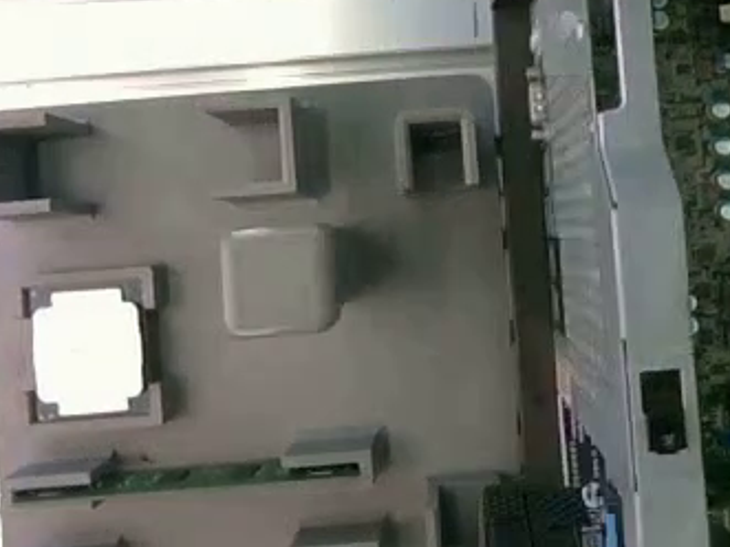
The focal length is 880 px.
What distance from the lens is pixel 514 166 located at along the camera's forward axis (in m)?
0.353

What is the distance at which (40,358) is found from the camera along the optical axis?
1.213ft

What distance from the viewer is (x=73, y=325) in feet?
1.208

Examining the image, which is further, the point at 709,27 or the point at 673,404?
the point at 709,27

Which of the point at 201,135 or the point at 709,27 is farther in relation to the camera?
the point at 201,135

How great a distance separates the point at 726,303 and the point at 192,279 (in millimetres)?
221

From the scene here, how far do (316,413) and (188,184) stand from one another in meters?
0.109

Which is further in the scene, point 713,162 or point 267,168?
point 267,168

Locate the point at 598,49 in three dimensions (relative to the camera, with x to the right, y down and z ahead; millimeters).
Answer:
(60, -57, 215)

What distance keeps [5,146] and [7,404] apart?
4.22 inches

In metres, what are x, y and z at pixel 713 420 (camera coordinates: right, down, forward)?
(0.143, 0.060, 0.350)

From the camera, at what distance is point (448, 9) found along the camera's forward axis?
366 mm

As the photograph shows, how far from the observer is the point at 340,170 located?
1.210ft

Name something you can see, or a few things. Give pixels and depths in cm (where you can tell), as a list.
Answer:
- cpu [93,356]: 36.8 cm
- case wall [587,204]

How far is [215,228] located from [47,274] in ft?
0.225

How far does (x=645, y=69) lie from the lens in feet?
0.700

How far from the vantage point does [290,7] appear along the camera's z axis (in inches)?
14.68

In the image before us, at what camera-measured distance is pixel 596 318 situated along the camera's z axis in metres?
0.240
